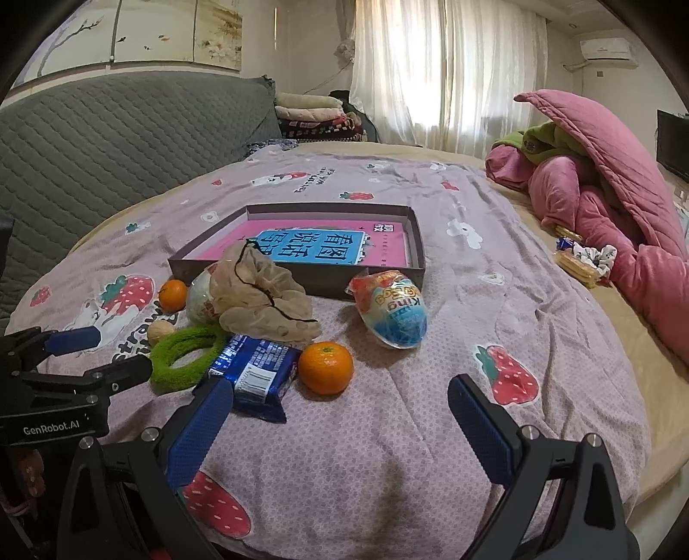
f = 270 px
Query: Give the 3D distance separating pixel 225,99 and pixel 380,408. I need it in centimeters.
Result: 160.2
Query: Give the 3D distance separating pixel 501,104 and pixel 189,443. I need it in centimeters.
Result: 329.6
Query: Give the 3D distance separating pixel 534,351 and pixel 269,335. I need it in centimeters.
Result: 23.9
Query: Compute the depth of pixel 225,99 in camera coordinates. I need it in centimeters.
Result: 102.8
